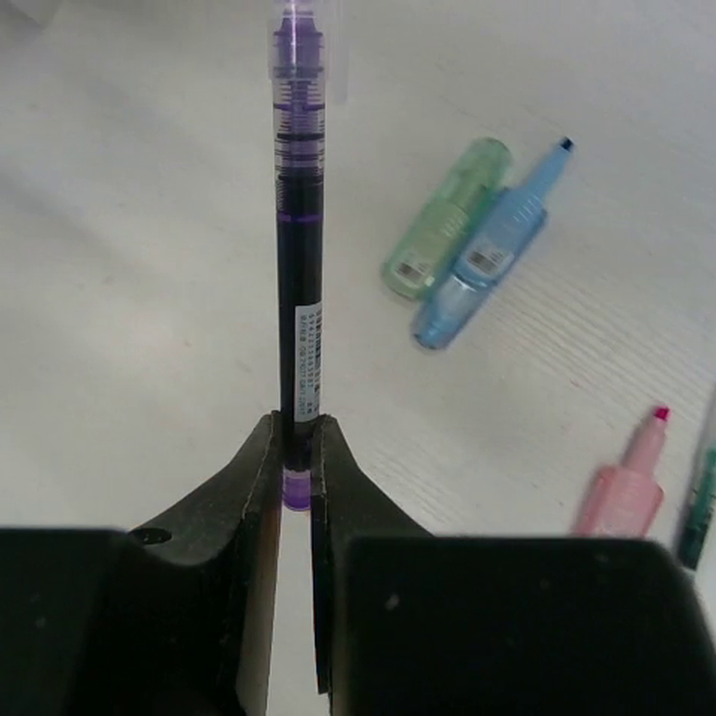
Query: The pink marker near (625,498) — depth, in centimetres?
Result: 25.6 centimetres
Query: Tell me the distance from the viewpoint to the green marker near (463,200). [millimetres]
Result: 280 millimetres
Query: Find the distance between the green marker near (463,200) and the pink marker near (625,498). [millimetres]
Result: 155 millimetres
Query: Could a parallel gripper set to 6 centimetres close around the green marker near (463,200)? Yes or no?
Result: Yes
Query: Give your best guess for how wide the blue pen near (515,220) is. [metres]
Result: 0.023 metres
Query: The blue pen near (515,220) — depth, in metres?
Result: 0.271 metres
